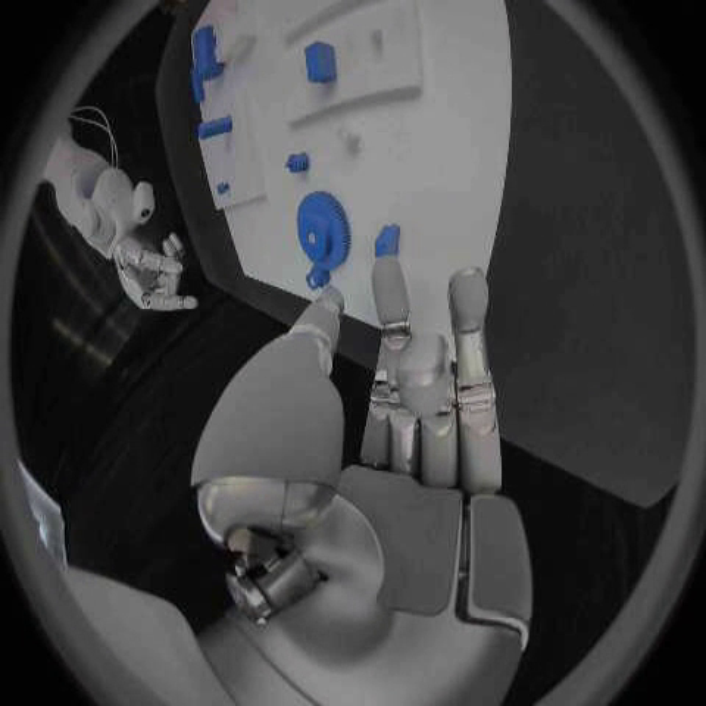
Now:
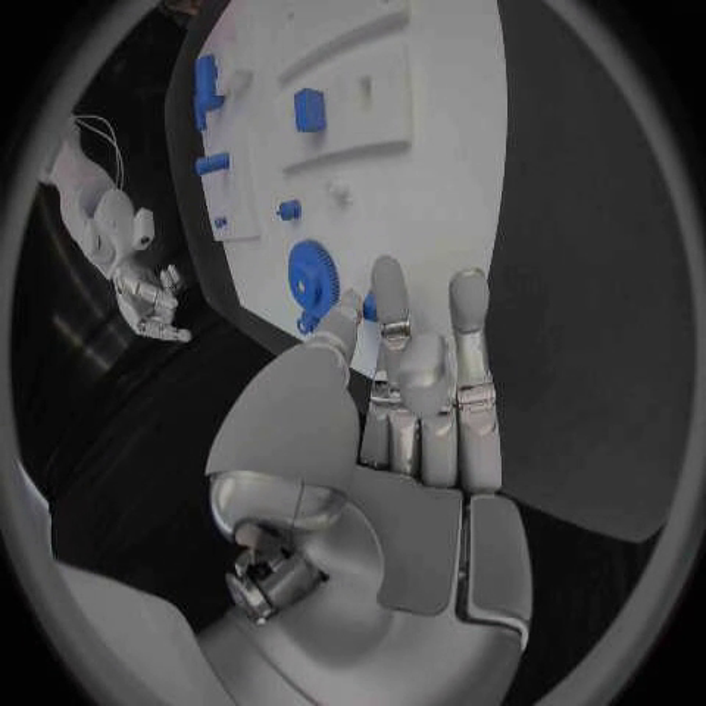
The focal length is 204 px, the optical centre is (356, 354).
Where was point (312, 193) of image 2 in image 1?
[322, 143]
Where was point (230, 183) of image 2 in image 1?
[232, 145]
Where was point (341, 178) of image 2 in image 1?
[352, 127]
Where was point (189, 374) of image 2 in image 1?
[192, 354]
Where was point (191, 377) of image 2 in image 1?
[195, 356]
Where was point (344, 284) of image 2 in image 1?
[356, 232]
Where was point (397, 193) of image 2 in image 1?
[410, 138]
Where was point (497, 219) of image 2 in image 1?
[508, 162]
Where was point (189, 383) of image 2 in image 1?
[193, 363]
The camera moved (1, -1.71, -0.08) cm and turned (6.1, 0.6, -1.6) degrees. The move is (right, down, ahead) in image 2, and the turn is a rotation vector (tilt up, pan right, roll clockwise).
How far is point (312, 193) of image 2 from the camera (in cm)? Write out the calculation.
Match in image 1: (322, 143)
Lens distortion: too large to triangulate
Depth by eye ≈ 14.5 cm
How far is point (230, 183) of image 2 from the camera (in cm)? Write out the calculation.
Match in image 1: (232, 145)
Lens distortion: too large to triangulate
Depth by eye ≈ 18.2 cm
